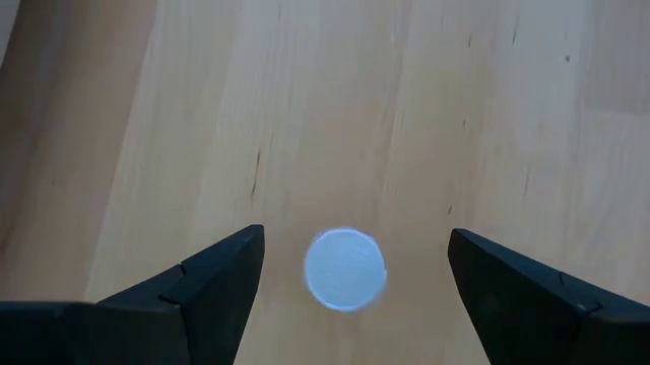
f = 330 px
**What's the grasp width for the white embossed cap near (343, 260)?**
The white embossed cap near (343, 260): about 0.03 metres.

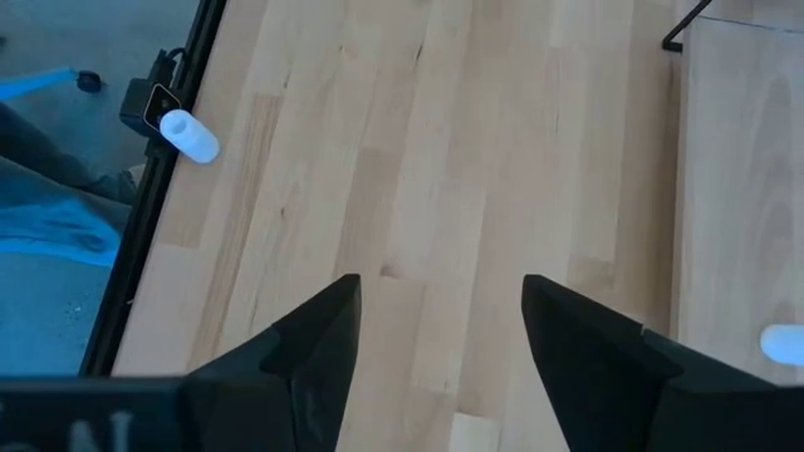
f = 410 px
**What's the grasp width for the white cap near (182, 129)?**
The white cap near (182, 129): about 0.03 metres.

